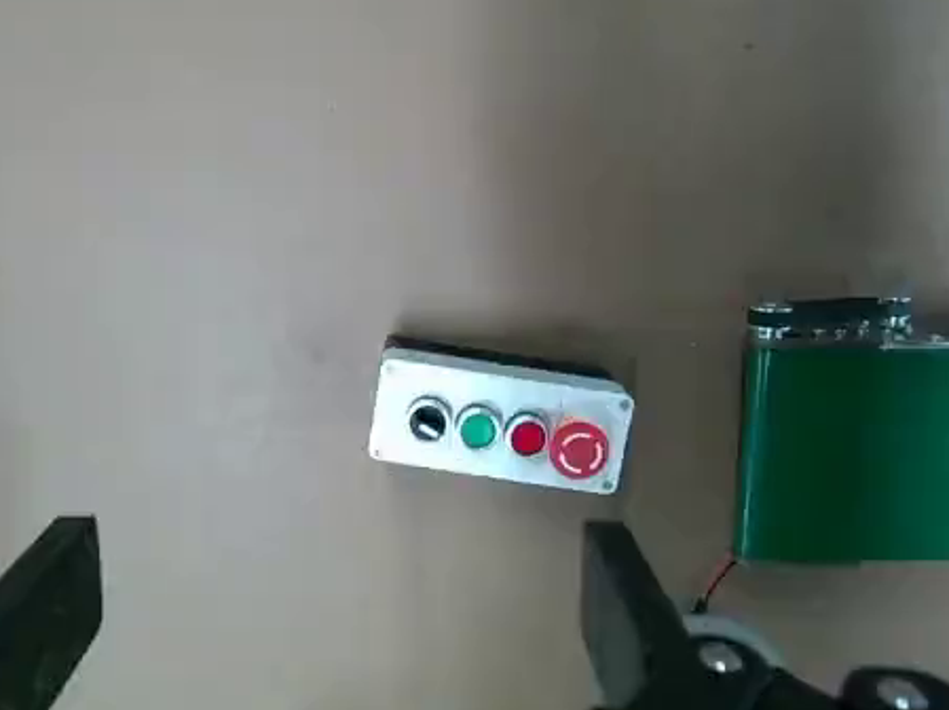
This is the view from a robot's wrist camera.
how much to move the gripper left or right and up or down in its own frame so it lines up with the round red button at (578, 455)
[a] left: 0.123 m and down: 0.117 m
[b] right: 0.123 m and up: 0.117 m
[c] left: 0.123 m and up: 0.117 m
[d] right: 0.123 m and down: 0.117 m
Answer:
d
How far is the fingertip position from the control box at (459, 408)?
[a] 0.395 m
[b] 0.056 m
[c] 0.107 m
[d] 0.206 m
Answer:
a
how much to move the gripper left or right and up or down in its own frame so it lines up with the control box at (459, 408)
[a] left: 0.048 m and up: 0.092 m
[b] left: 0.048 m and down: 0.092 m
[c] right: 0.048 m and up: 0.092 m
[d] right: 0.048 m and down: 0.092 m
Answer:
d
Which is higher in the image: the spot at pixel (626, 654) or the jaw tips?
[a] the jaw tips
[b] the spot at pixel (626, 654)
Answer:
a
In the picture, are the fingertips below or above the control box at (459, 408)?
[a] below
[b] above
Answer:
a
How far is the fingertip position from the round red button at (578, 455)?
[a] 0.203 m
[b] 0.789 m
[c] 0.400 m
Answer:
c
